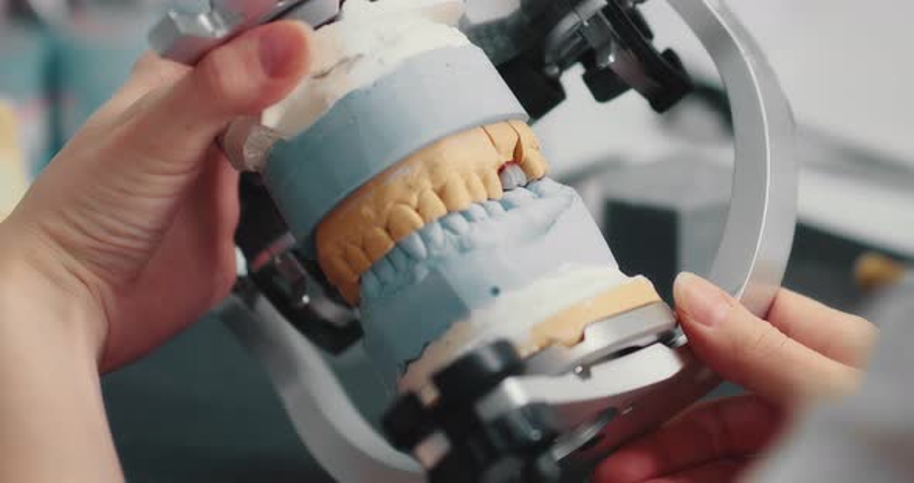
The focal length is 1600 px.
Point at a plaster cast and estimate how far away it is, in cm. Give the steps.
Position in the image: (422, 197)
Opposite edges: (318, 259), (530, 130)
Span in the image = √((530 − 318)² + (259 − 130)²) = 248 px
Real span ≈ 6.0 cm
Depth = focal length × real span ÷ span in the image = 1600 × 6.0 ÷ 248 = 38.7 cm
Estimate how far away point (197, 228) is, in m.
0.50
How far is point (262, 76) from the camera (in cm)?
37.7
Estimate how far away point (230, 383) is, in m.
0.56
